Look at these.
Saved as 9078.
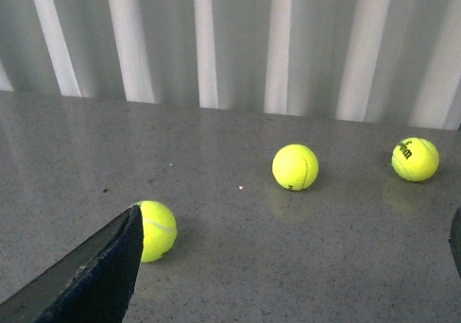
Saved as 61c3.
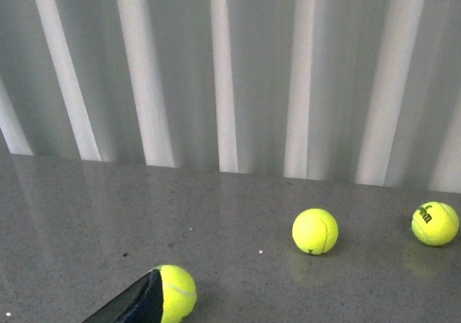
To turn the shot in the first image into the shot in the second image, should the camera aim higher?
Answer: Yes
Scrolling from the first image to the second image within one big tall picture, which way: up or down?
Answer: Up
